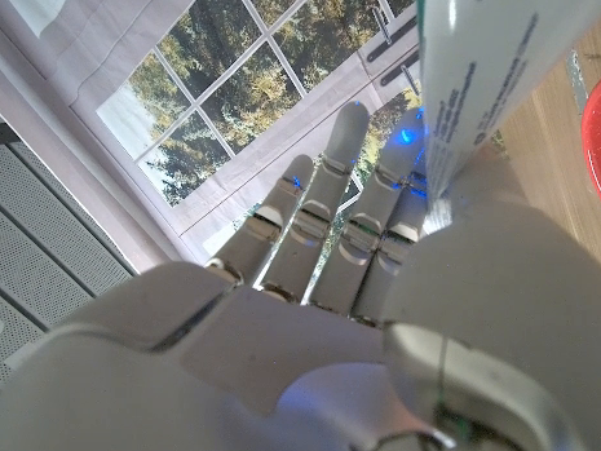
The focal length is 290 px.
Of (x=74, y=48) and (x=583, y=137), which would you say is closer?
(x=583, y=137)

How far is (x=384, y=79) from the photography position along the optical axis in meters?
0.539

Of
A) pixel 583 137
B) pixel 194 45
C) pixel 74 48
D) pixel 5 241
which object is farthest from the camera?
pixel 5 241

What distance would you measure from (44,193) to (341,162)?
61.65 inches

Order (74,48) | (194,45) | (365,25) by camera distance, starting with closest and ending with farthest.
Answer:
(365,25), (194,45), (74,48)

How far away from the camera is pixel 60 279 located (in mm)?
1195

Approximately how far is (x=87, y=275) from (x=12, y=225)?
0.872 ft

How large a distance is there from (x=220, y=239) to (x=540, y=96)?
2.172 feet

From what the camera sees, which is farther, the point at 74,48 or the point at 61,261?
the point at 61,261

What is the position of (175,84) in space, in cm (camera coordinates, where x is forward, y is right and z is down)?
(63.8, -24.4, -26.0)

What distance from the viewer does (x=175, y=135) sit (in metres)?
0.675

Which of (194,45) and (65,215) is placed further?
(65,215)

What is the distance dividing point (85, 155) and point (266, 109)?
42.5 cm

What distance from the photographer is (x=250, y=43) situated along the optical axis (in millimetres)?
577

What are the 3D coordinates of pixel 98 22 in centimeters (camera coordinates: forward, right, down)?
(63.3, -37.5, -35.6)

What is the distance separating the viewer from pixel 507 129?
0.480 m

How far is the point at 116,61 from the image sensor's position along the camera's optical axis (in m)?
0.651

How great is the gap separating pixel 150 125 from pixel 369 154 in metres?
0.468

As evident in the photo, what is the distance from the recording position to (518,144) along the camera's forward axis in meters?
0.463

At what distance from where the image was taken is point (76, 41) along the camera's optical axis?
0.656 m

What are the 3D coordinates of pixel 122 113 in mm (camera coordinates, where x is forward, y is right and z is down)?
(685, -366, -217)

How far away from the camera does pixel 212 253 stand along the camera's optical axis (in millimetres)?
750

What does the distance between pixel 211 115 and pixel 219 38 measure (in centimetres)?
13.2
